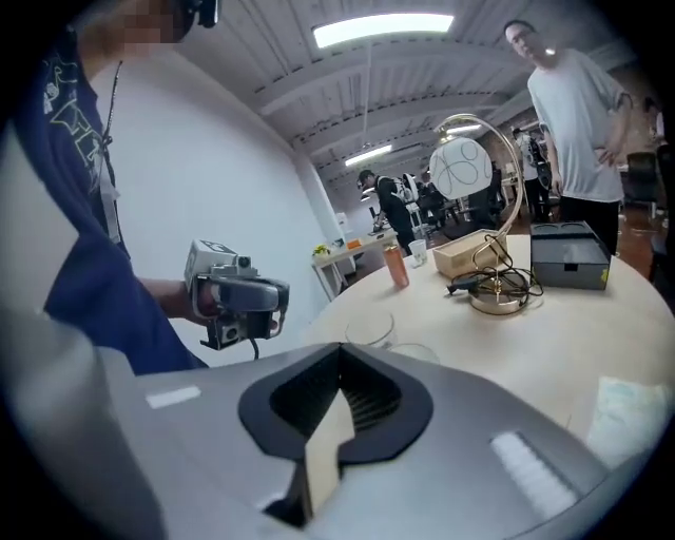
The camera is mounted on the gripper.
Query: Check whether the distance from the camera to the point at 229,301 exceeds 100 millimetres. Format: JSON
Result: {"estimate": true}
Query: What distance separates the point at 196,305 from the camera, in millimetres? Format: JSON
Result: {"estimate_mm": 163}
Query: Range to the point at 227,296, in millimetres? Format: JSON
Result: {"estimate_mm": 145}
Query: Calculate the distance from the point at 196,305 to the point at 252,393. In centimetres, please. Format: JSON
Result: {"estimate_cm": 19.0}
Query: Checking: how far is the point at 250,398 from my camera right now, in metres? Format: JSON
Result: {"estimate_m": 0.044}
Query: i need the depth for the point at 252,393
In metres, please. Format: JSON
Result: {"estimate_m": 0.047}
